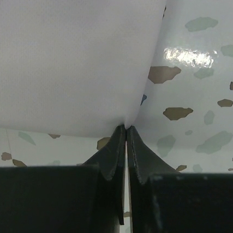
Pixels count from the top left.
Where is the cloth seen at 53,53 left-right relative to the gripper fingers, and how far, in centimetres? Format: JSON Positive means right. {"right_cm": -4}
Compute the depth of the cloth seen at 53,53 in camera coordinates. (in centimetres) Format: JSON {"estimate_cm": 12}
